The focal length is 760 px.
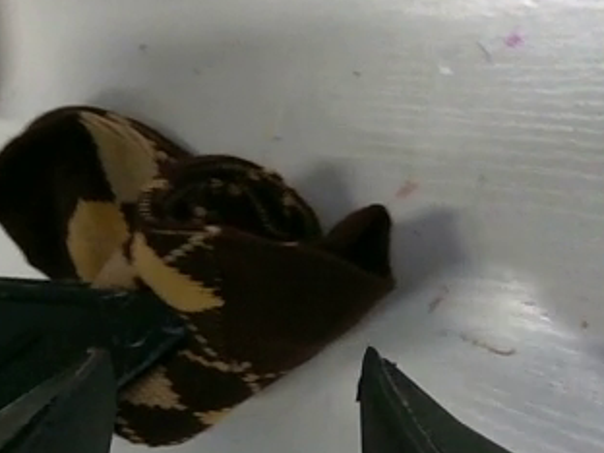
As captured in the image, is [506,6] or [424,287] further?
[424,287]

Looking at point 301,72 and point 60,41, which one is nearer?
point 301,72

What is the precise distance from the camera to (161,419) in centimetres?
19.8

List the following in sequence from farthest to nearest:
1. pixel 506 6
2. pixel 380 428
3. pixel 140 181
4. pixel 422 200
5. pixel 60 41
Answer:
pixel 60 41, pixel 140 181, pixel 422 200, pixel 506 6, pixel 380 428

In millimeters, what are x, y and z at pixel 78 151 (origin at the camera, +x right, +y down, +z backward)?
(-72, -24, -244)

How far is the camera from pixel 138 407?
19.6 cm

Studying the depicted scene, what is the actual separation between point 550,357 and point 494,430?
0.082ft

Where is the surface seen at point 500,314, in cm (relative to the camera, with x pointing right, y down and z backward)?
(4.4, 2.0, -17.2)

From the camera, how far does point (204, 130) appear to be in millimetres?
228

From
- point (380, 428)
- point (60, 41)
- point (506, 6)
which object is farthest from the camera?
point (60, 41)

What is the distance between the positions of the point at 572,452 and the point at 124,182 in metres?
0.15

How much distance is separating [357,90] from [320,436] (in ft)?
0.32

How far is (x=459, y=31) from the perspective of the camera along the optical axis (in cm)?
16.7

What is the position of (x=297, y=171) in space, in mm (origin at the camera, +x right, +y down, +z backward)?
(-2, -14, -205)

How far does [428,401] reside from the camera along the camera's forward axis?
0.12 m

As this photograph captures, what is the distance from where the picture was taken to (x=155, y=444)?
203 millimetres

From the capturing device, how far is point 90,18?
0.839 feet

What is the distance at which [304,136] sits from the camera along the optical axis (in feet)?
0.66

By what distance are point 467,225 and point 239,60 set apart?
0.08 meters

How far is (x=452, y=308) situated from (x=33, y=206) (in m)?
0.15

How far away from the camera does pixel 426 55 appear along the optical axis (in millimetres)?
173

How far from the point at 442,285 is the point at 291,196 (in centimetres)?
4.1
